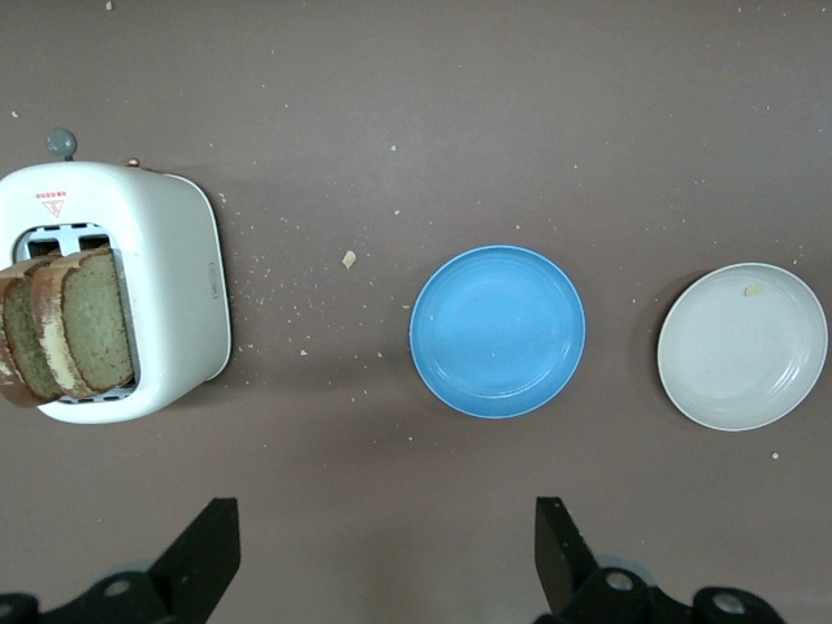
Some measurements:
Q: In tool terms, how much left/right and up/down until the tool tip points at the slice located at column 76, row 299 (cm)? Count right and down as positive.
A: -23.6, -5.8
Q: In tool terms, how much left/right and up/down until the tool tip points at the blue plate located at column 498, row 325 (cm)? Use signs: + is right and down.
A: +10.0, -1.6
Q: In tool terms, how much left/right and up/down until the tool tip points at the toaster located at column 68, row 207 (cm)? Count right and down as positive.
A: -27.3, -13.0
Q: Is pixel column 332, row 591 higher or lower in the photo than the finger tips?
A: lower
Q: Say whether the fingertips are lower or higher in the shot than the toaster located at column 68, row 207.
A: lower
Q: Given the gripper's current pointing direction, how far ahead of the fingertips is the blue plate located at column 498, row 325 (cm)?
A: 42.1
